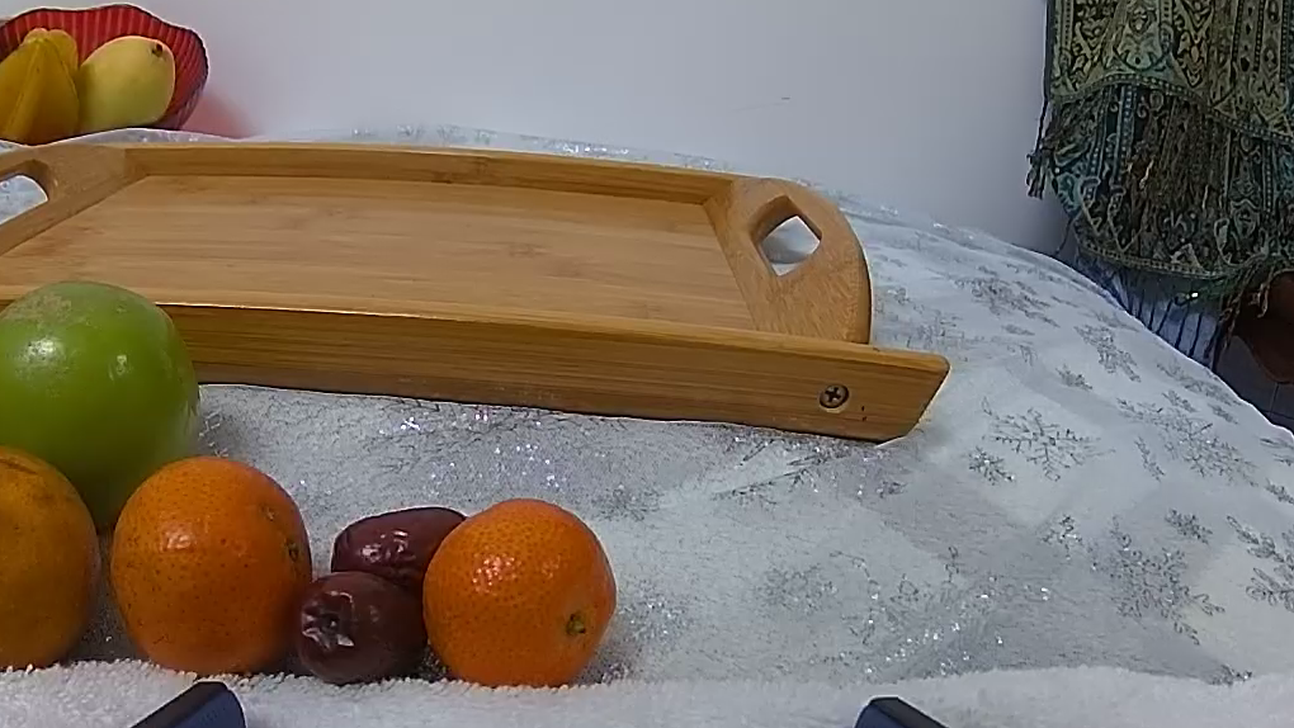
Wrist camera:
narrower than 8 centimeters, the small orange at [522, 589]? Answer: yep
